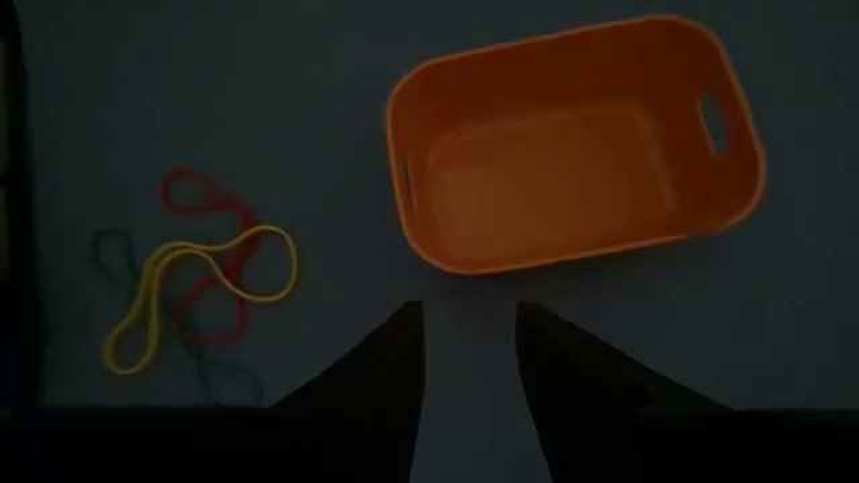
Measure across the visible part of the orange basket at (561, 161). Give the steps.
Real size: about 15.8 cm
Edges: (393, 178), (750, 112)
Size in the image = sqrt((750 - 393)^2 + (178 - 112)^2) = 363 px
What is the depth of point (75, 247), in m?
0.274
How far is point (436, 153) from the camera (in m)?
0.255
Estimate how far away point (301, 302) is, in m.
0.250
